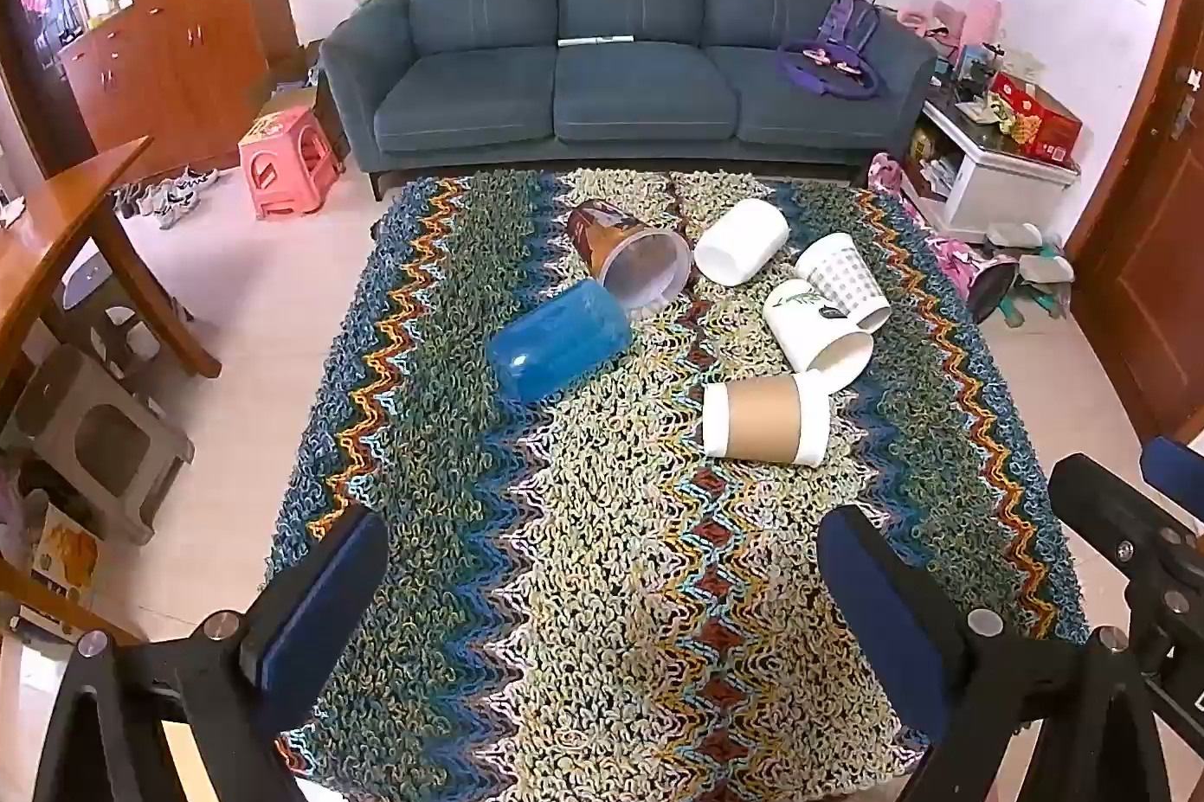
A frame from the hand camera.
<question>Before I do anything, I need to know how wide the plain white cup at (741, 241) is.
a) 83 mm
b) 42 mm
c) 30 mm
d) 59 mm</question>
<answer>d) 59 mm</answer>
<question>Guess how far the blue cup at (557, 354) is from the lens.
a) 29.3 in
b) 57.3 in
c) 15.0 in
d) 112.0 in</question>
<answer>c) 15.0 in</answer>
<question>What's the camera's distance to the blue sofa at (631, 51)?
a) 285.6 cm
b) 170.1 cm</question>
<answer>b) 170.1 cm</answer>
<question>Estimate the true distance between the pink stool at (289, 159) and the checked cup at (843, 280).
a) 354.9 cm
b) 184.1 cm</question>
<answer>b) 184.1 cm</answer>
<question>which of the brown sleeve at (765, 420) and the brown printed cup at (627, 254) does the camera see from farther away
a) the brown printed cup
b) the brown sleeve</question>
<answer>a) the brown printed cup</answer>
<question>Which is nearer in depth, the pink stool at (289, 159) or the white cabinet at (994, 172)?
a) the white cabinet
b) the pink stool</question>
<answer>a) the white cabinet</answer>
